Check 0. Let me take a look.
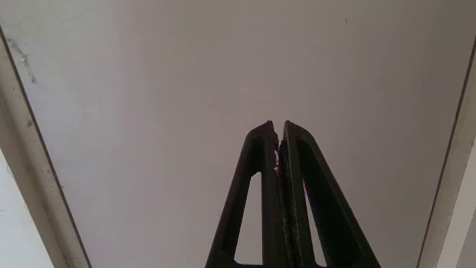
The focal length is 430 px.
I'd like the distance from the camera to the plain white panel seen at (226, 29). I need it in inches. 19.2 inches
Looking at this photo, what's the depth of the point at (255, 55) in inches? 19.9 inches
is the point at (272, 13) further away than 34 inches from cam Nope
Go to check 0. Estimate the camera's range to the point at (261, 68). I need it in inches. 20.2 inches
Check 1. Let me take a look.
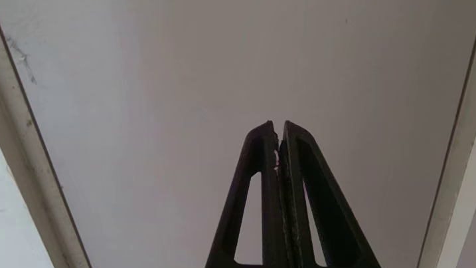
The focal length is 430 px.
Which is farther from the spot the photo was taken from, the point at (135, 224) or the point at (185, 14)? The point at (135, 224)
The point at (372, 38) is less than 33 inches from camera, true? Yep
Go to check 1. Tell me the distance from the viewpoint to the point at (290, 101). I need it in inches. 21.2 inches
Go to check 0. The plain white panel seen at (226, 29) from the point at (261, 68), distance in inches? 2.5 inches
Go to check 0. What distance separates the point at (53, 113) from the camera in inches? 21.1 inches
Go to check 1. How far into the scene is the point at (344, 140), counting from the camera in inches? 22.5 inches
